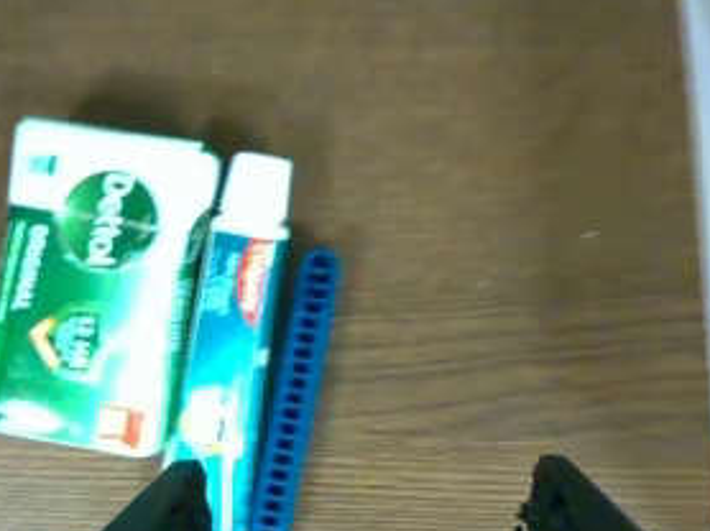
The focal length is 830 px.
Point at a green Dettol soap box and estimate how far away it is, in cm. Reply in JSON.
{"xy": [111, 192], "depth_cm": 22.7}
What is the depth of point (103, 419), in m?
0.223
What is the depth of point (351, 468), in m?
0.248
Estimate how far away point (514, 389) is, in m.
0.249
